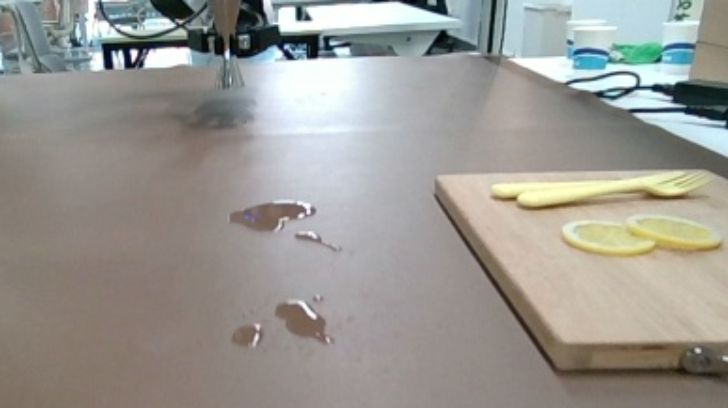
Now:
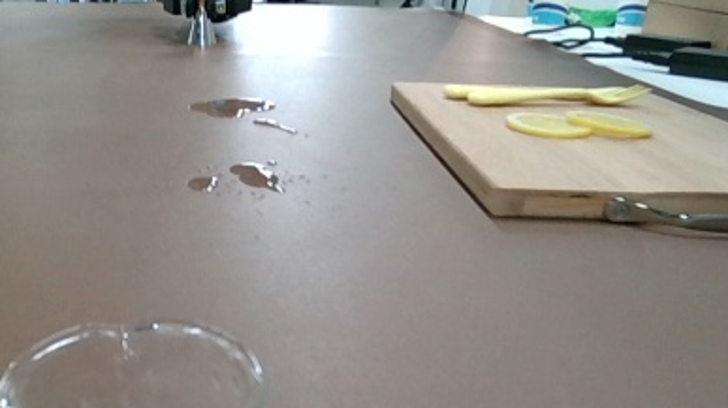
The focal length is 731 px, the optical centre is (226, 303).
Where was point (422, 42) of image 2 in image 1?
[461, 102]
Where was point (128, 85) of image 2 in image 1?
[166, 188]
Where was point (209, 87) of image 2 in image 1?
[248, 186]
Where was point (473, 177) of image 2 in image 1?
[533, 319]
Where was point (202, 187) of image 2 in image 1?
[247, 340]
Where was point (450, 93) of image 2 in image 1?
[498, 192]
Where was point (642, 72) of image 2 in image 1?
[697, 129]
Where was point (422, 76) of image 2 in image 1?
[465, 157]
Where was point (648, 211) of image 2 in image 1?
out of view
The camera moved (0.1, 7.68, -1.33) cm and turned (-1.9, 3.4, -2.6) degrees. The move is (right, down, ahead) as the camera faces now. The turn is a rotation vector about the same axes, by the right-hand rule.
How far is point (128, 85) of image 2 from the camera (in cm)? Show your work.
In image 1: (166, 188)
Lens distortion: small
With the camera's turn undone = (166, 188) rotated by (1.9, -3.4, 2.6) degrees = (128, 159)
Disparity in y = 159 − 85 = 74 px
Pixels from centre = 159 − 303 = -144 px
Depth = (focal length × move down − pixels from centre × move ahead) / disparity = (731 × 7.68 − (-144) × (-1.33)) / 74 = (5614.08 − 191.52) / 74 = 5422.56 / 74 = 73.3 cm
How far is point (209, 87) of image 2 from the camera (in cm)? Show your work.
In image 1: (248, 186)
Lens distortion: small
With the camera's turn undone = (248, 186) rotated by (1.9, -3.4, 2.6) degrees = (210, 161)
Disparity in y = 161 − 87 = 74 px
Pixels from centre = 161 − 303 = -142 px
Depth = (focal length × move down − pixels from centre × move ahead) / disparity = (731 × 7.68 − (-142) × (-1.33)) / 74 = (5614.08 − 188.86) / 74 = 5425.22 / 74 = 73.3 cm
